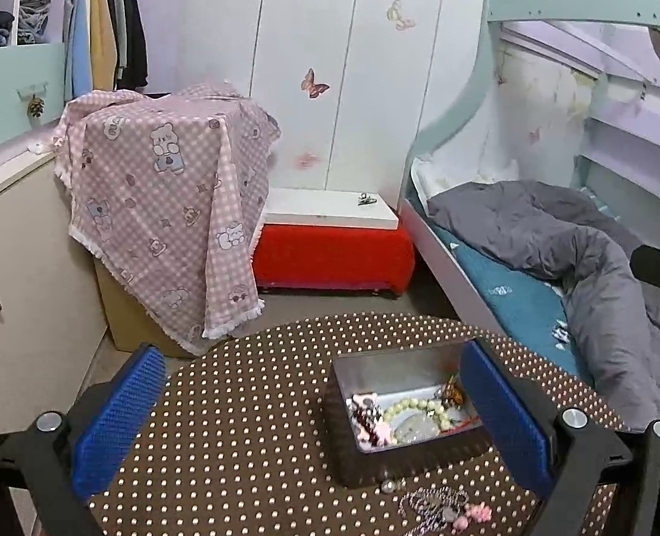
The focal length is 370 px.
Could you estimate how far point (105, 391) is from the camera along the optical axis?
3.09 inches

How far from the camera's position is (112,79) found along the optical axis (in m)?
0.928

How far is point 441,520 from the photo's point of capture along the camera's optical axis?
0.230 meters

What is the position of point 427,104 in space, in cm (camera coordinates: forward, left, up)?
(155.7, -46.5, 75.5)

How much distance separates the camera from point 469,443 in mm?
259

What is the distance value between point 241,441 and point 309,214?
48.31 inches

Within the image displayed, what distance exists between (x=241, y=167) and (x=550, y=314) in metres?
1.057

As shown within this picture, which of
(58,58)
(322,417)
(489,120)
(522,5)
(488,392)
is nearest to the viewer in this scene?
(488,392)

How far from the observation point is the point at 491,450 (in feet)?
0.965

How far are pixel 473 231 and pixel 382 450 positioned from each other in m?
1.225

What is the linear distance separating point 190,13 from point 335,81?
705 mm

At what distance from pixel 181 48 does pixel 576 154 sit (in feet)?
7.199

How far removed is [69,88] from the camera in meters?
0.788

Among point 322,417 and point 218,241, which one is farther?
point 218,241

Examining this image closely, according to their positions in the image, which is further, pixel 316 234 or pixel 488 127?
pixel 488 127

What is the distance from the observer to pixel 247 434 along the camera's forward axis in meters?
0.288

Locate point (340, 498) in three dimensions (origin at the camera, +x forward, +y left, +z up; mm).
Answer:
(248, -10, -181)

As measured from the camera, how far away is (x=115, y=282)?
1.008 m

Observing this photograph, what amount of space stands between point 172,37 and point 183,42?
0.081 m

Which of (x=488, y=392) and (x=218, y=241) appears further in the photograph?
(x=218, y=241)

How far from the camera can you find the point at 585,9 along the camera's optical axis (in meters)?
0.741

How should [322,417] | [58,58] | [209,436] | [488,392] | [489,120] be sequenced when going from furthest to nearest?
[489,120], [58,58], [322,417], [209,436], [488,392]

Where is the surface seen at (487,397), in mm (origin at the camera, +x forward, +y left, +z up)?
(94, -45, -38)
